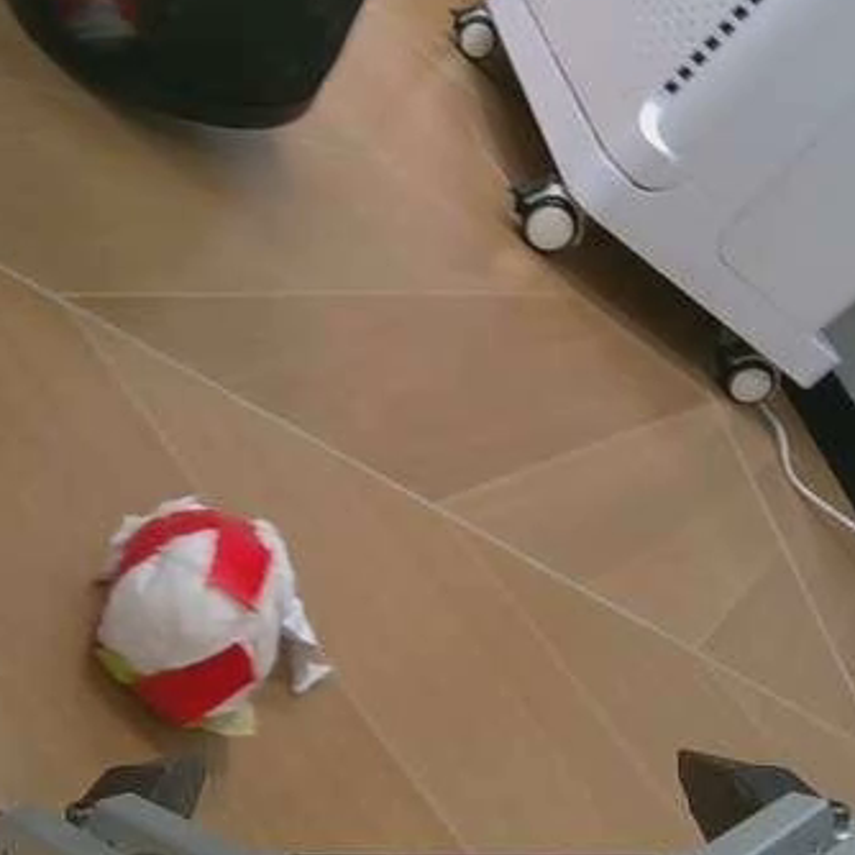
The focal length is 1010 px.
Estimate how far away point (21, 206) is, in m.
0.430
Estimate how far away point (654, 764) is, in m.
0.481
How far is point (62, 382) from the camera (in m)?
0.376
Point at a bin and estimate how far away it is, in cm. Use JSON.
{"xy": [206, 6], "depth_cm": 50.8}
